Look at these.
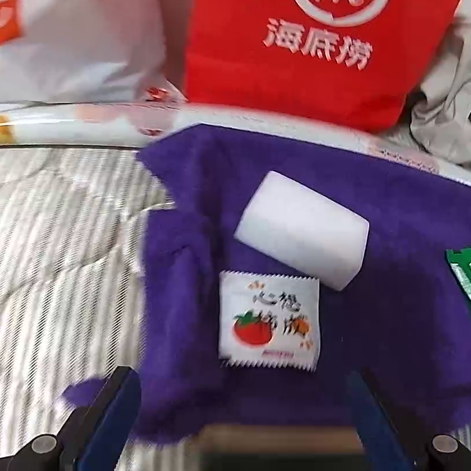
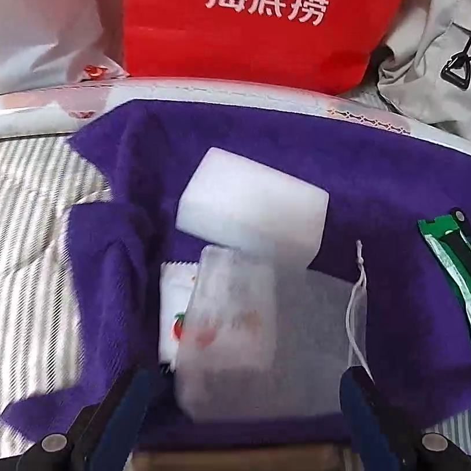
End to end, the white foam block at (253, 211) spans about three inches.
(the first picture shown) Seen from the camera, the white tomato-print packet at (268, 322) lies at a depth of eight inches.
